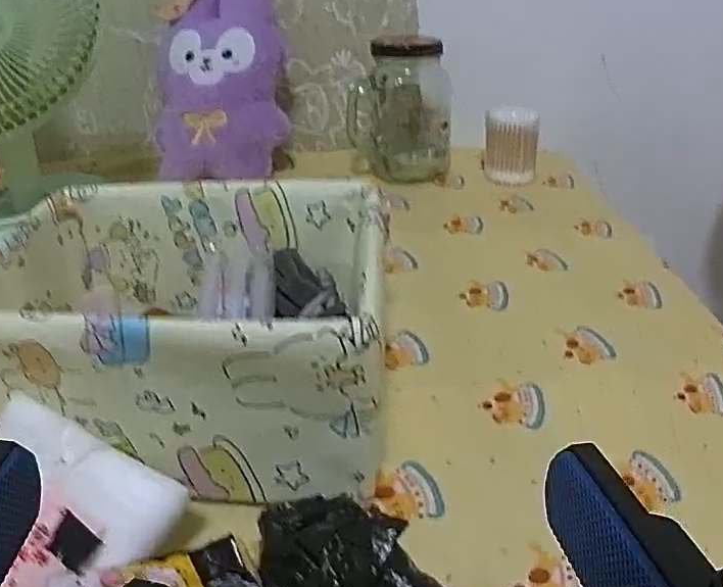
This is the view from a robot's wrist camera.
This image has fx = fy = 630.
Prompt: Checking: how far is the spot at pixel column 336, row 264 from my camera right now (meters)?
Response: The spot at pixel column 336, row 264 sits about 0.359 m away.

Prompt: Which of these two is further from the camera: the spot at pixel column 70, row 237, the spot at pixel column 308, row 104?
Response: The farther one is the spot at pixel column 308, row 104.

Prompt: What's the distance between the spot at pixel column 336, row 264 and the spot at pixel column 70, row 237 (meters)?
Response: Roughly 0.161 m in a straight line.

Prompt: Estimate depth: the spot at pixel column 161, row 169. Use meters.
Response: 0.620 m from the camera.

Prompt: Depth reading at the spot at pixel column 318, row 172 (meters)?
Response: That's 0.657 m.

Prompt: I need to know which is nearer the camera, the spot at pixel column 461, row 325 or the spot at pixel column 526, row 408.
Response: The spot at pixel column 526, row 408, by the look of it.

